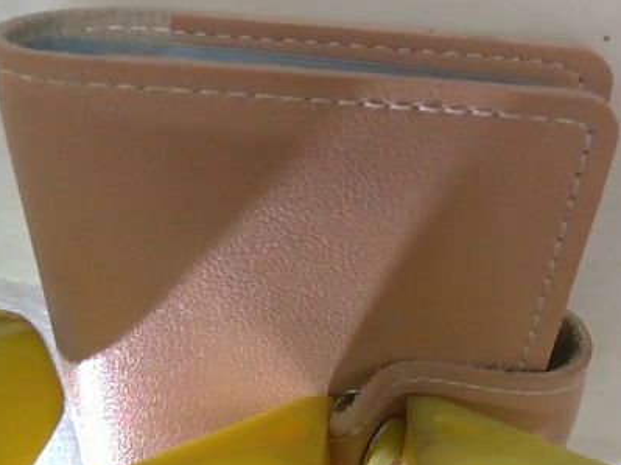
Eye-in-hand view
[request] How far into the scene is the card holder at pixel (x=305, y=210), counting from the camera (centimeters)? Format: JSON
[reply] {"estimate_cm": 7.4}
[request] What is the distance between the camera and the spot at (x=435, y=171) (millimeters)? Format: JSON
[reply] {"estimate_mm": 69}
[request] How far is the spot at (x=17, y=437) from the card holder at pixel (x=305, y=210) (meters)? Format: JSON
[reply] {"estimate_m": 0.052}
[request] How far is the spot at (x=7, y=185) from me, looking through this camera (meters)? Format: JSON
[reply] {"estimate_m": 0.103}
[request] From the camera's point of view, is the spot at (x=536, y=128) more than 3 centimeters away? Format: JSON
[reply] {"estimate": true}
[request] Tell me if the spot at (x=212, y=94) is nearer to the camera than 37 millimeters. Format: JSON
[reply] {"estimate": false}
